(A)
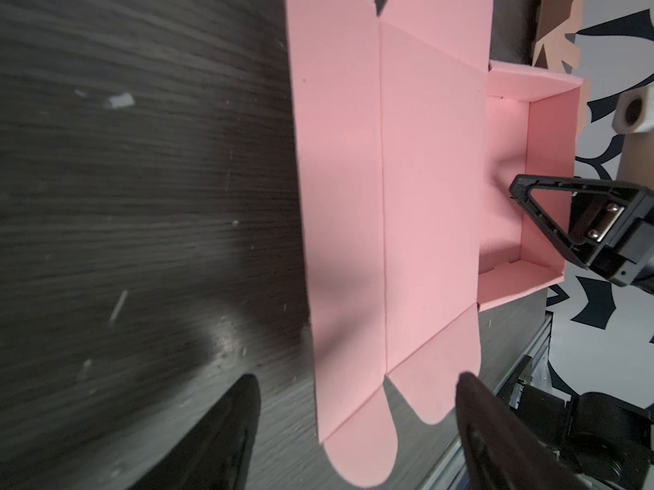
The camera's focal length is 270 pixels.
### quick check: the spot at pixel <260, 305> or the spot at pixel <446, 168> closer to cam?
The spot at pixel <260, 305>.

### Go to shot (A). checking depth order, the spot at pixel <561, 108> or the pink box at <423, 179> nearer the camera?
The pink box at <423, 179>.

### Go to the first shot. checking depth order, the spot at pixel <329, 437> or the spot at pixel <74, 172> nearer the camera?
The spot at pixel <74, 172>.

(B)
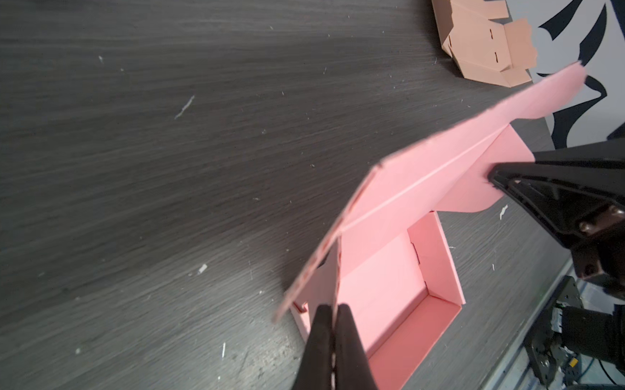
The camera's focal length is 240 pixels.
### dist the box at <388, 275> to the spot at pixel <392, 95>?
201 mm.

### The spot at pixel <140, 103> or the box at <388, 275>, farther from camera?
The box at <388, 275>.

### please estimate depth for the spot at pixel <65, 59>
167 mm.

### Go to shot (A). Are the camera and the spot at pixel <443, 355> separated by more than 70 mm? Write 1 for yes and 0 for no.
1

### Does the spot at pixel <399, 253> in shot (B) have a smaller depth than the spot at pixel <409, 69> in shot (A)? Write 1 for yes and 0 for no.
0

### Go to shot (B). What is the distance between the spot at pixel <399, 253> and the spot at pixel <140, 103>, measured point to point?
257 mm.

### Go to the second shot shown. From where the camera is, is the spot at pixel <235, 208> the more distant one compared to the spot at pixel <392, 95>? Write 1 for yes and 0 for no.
0

